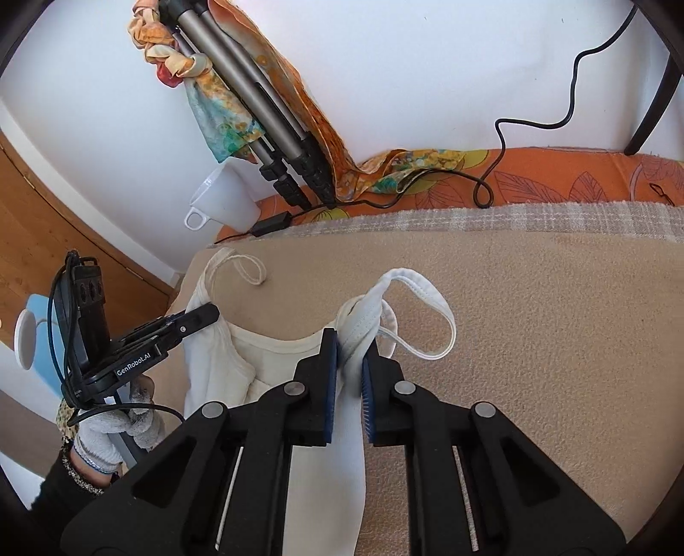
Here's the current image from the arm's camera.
Operator: Determine whether point 423,65 is located at a distance greater than 8 cm from the camera. (yes/no)
Robot: yes
Operator: What's the 3D distance point 314,395 to point 423,65, in centimetres? No need to be exact.
Robot: 24 cm
Operator: point 434,273 further from lens than point 364,190
(yes/no)
Robot: no
Operator: Depth estimate for point 470,251, please. Answer in centimetres. No need to be exact.
Robot: 16 cm
